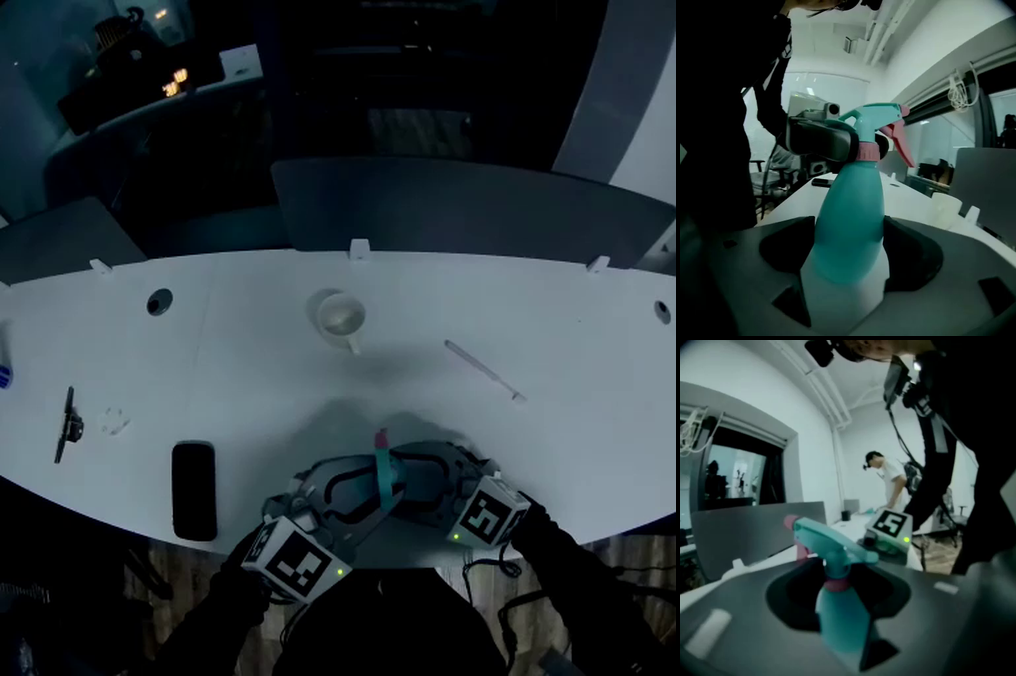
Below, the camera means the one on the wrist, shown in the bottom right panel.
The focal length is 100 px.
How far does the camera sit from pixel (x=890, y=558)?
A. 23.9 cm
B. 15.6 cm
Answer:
B.
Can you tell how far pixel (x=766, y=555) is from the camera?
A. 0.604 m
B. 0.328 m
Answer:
B.
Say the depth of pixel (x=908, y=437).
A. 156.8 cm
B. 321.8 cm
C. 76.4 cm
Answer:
A.
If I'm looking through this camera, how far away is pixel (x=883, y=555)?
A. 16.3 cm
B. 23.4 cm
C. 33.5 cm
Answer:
A.
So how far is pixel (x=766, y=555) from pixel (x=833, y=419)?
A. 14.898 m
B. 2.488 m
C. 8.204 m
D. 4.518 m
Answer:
B.
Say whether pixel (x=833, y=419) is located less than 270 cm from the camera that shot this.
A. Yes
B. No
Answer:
A.
